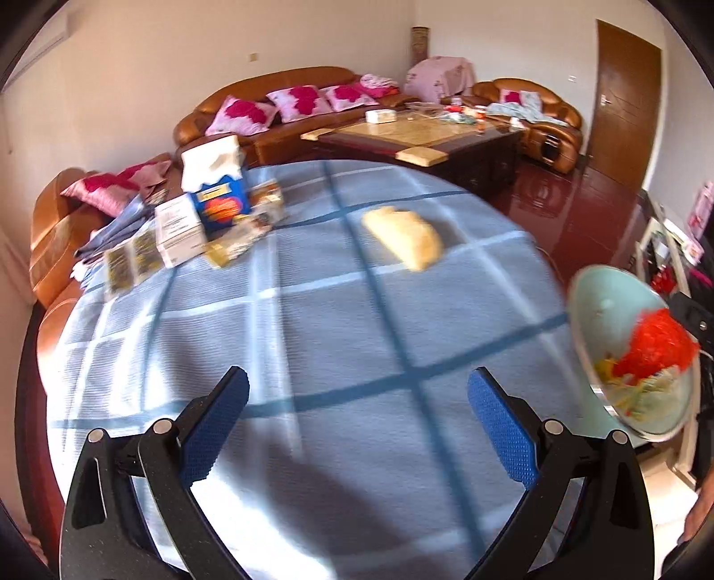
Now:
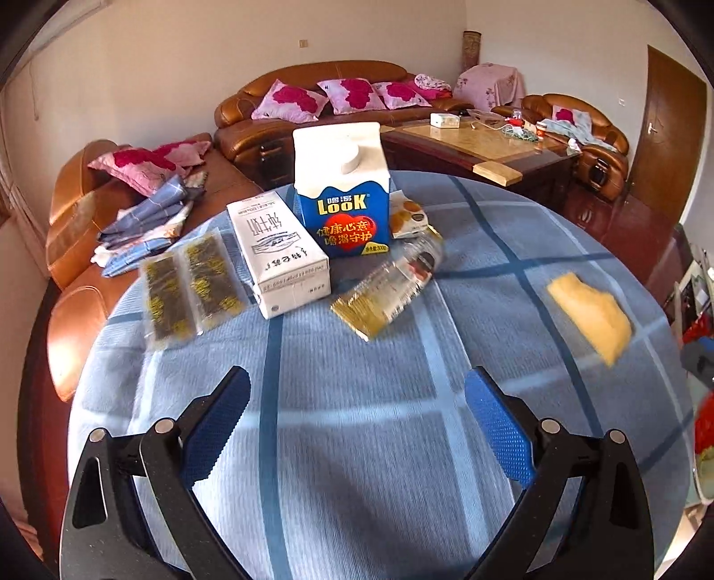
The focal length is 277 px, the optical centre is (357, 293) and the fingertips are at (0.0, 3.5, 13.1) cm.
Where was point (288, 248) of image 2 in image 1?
[180, 224]
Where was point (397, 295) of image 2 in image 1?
[236, 241]
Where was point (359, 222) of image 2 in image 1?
[226, 202]
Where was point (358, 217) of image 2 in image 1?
[225, 199]
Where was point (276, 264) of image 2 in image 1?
[171, 233]
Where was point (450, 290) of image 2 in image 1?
[284, 234]
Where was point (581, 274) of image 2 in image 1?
[405, 207]
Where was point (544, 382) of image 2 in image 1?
[338, 282]
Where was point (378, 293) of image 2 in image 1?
[226, 241]
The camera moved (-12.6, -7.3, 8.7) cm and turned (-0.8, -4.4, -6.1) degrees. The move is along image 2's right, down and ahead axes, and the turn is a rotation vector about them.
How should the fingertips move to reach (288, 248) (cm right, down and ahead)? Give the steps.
Same point in image 1: (180, 224)
Lens distortion: too large to triangulate
Depth by eye ≈ 19.7 cm
Right of the camera = (x − centre x) × depth / focal length = (288 − 357) × 19.7 / 277 = -4.9 cm
Down from the camera = (y − centre y) × depth / focal length = (248 − 293) × 19.7 / 277 = -3.2 cm
Offset = (right, down, depth) − fingertips = (-4.9, -3.2, 19.7) − (0.0, 3.5, 13.1) = (-4.9, -6.7, 6.6) cm
Between the fingers? no
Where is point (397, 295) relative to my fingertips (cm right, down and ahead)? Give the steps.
Same point in image 1: (236, 241)
Lens distortion: too large to triangulate
Depth by eye ≈ 19.4 cm
Right of the camera = (x − centre x) × depth / focal length = (397 − 357) × 19.4 / 277 = 2.8 cm
Down from the camera = (y − centre y) × depth / focal length = (295 − 293) × 19.4 / 277 = 0.1 cm
Offset = (right, down, depth) − fingertips = (2.8, 0.1, 19.4) − (0.0, 3.5, 13.1) = (2.8, -3.4, 6.3) cm
Between the fingers? no
